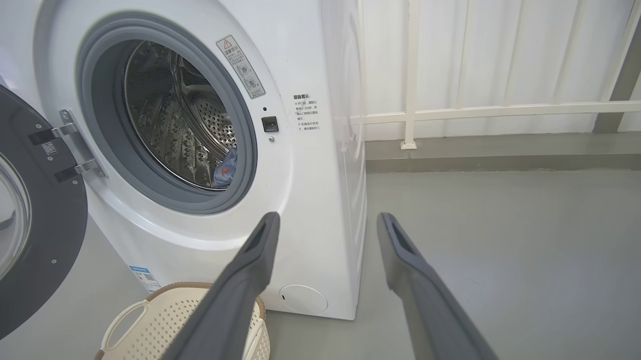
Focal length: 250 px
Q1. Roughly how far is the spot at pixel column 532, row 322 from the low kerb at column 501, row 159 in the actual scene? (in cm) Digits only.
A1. 70.2

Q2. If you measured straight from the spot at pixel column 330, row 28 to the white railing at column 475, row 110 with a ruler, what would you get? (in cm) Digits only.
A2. 90.5

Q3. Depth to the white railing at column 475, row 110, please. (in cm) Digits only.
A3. 95.3

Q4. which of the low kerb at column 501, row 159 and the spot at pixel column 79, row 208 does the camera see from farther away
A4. low kerb at column 501, row 159

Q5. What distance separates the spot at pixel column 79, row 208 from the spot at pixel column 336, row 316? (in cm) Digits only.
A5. 52.2

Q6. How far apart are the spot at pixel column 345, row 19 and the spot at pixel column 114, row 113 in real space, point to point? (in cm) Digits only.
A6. 43.0

